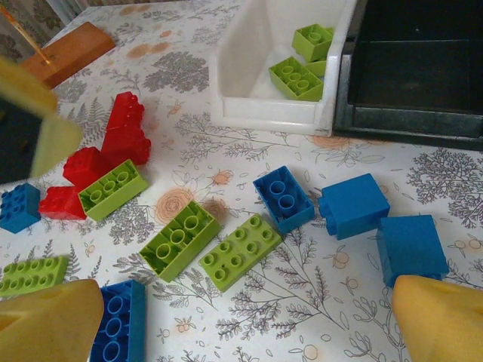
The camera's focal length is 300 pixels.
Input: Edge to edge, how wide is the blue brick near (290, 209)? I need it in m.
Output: roughly 0.034 m
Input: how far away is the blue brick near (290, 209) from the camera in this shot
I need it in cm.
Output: roughly 23.4 cm
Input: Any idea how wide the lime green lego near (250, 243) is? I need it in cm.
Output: roughly 3.2 cm
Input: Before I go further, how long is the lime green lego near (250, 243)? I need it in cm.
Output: roughly 6.1 cm
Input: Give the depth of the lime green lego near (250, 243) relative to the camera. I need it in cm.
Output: roughly 23.3 cm
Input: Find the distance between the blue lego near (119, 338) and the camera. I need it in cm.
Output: roughly 21.4 cm
